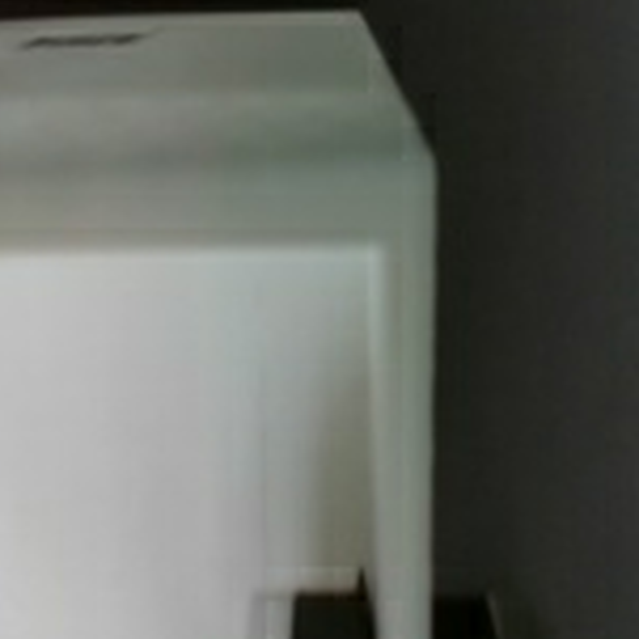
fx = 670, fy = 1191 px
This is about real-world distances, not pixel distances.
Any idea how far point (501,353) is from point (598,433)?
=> approximately 3.2 centimetres
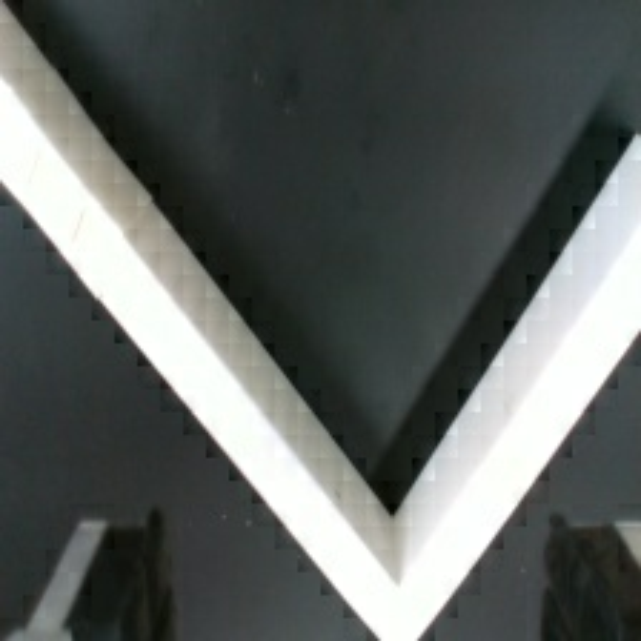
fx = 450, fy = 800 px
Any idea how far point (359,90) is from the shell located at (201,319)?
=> approximately 8.8 centimetres
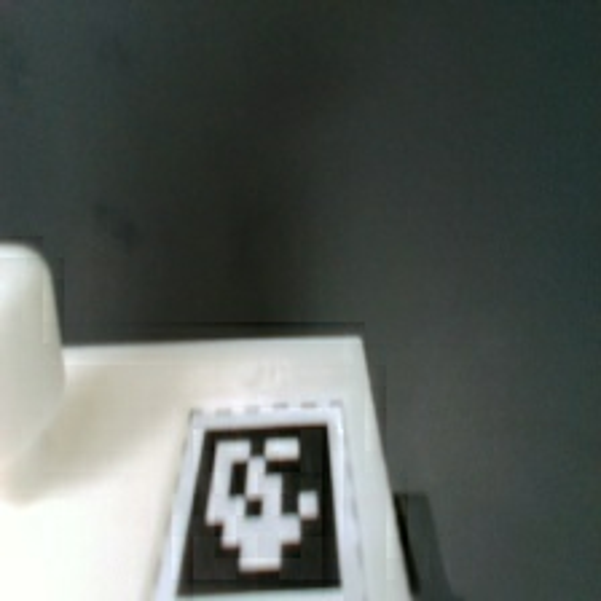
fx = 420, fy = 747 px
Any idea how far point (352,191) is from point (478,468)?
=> approximately 7.5 centimetres
